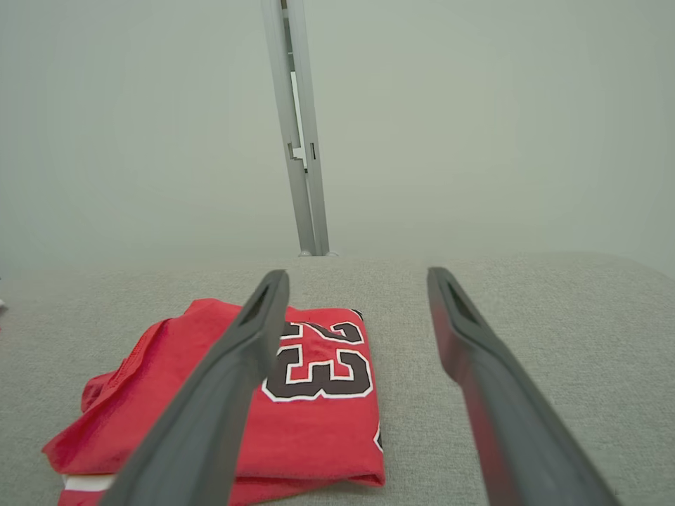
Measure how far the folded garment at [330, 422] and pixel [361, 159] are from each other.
62.6 cm.
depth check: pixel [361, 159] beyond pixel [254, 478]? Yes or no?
Yes.
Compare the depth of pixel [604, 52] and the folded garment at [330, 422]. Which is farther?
Pixel [604, 52].
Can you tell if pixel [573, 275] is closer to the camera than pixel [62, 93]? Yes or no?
Yes.
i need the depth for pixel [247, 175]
83.0 cm.
